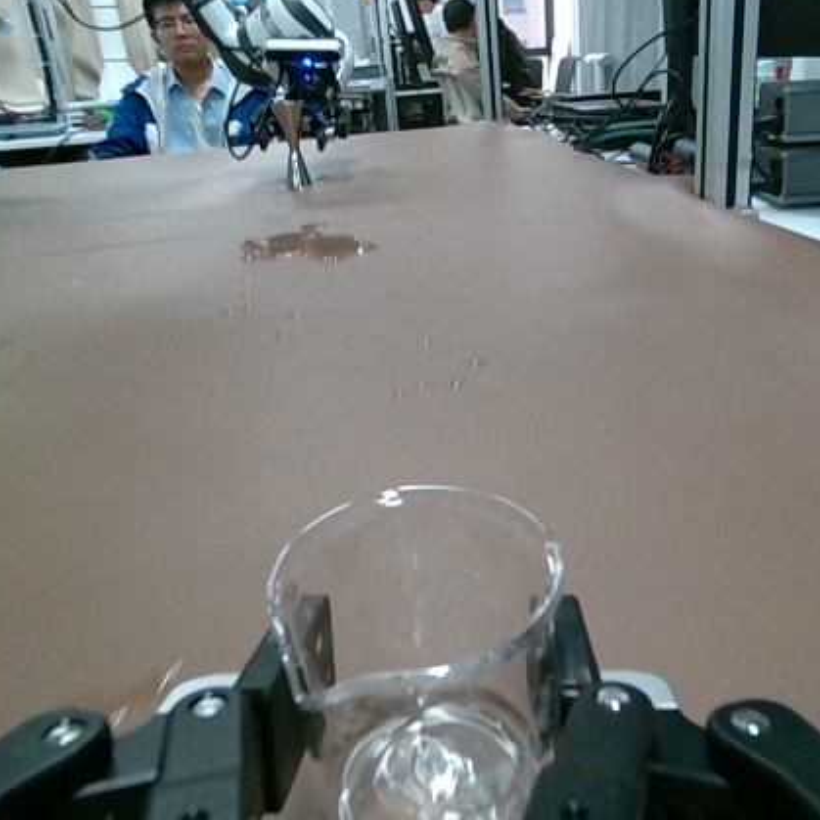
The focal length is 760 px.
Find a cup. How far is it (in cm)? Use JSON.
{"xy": [425, 697], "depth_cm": 13.2}
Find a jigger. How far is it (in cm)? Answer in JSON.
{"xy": [286, 110], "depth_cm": 105.7}
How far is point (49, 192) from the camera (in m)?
1.242
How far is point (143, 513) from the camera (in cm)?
30.9
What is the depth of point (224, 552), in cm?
27.9
